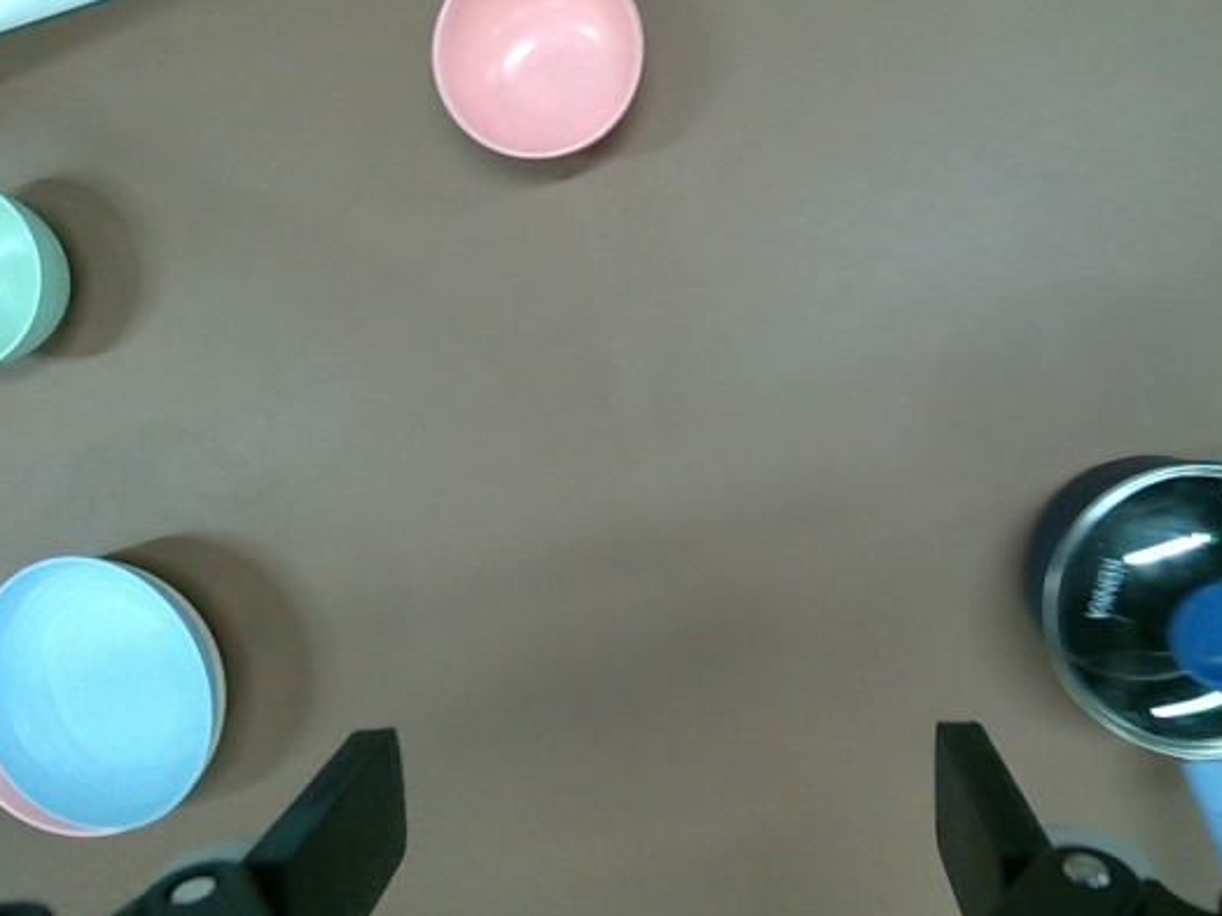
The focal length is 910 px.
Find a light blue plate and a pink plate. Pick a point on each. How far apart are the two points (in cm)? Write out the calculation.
Light blue plate: pixel (99, 667), depth ≈ 65.2 cm
Pink plate: pixel (540, 24), depth ≈ 62.2 cm
Offset in the image plane ≈ 56.0 cm
Depth offset = 65.2 − 62.2 = 3.0 cm
Straight-line distance = √(offset in the image plane² + depth offset²) = √(56.0² + 3.0²) = 56.1 cm
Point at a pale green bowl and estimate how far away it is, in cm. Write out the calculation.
Location: (19, 258)
Edges: (23, 206), (23, 356)
Apparent span = 356 − 206 = 150 px
Real span ≈ 10.4 cm
Depth = focal length × real span ÷ apparent span = 910 × 10.4 ÷ 150 = 63.1 cm
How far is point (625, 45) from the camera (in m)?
0.608
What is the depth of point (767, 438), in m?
0.620
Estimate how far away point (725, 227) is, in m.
0.618
